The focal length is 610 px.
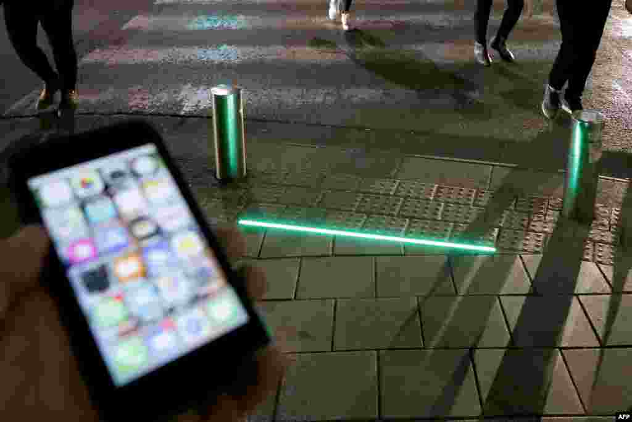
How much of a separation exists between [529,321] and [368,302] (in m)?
0.85

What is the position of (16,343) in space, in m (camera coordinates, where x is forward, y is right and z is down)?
(1.16, -0.57, 0.25)

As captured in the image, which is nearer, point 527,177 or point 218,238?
point 218,238

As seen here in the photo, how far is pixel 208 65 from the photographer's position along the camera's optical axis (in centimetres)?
730

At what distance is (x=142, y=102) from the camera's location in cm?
619

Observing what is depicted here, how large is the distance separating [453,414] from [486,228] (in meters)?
1.66

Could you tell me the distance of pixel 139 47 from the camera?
7938 mm

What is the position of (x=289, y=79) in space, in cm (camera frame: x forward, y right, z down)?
(680, -30, -147)

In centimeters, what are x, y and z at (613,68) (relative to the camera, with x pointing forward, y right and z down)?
(711, 347, -166)

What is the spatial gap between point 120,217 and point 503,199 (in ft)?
11.4

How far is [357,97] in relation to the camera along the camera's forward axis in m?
6.23

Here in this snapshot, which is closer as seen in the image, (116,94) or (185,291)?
(185,291)

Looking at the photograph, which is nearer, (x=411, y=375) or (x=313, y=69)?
(x=411, y=375)

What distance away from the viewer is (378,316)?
3.24m

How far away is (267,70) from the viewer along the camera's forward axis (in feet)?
23.2

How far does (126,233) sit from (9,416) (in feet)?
1.45

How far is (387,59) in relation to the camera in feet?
24.2

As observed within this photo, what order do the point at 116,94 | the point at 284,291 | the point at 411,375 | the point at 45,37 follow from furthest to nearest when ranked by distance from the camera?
the point at 45,37
the point at 116,94
the point at 284,291
the point at 411,375

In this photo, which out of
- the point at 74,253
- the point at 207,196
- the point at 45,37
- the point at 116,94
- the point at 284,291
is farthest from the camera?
the point at 45,37

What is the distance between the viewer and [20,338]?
3.82 feet

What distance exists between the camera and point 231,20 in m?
9.30

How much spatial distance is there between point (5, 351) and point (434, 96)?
561 cm

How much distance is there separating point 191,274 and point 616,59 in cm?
746
